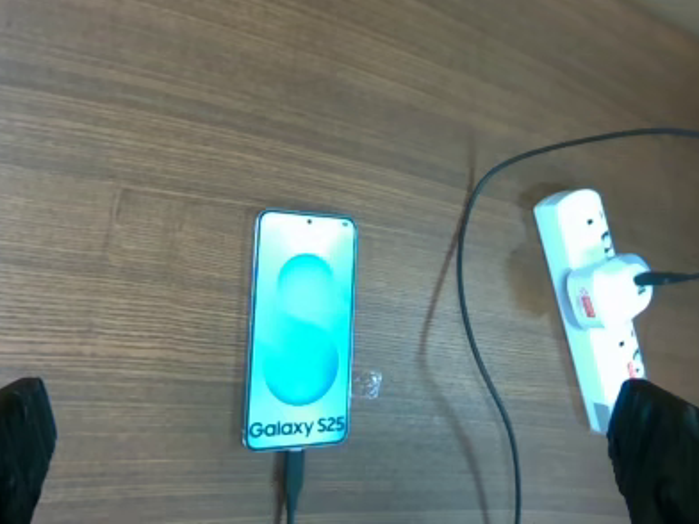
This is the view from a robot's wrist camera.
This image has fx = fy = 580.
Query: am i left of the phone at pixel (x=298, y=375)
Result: no
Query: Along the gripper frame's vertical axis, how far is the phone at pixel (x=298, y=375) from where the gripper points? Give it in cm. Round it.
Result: Move 18 cm down.
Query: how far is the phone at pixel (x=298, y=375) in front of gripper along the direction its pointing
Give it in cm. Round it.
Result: Estimated 21 cm.
